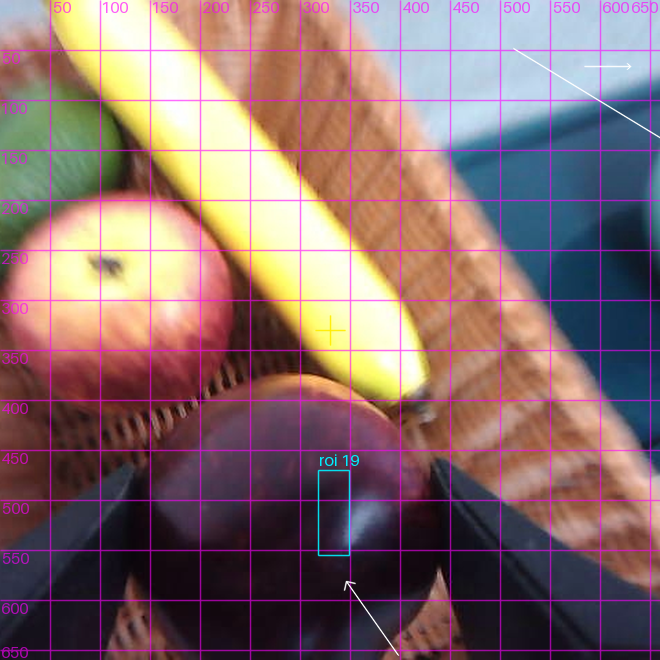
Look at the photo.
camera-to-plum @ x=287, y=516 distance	10.4 cm
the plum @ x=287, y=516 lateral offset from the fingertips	Left 0.1 cm
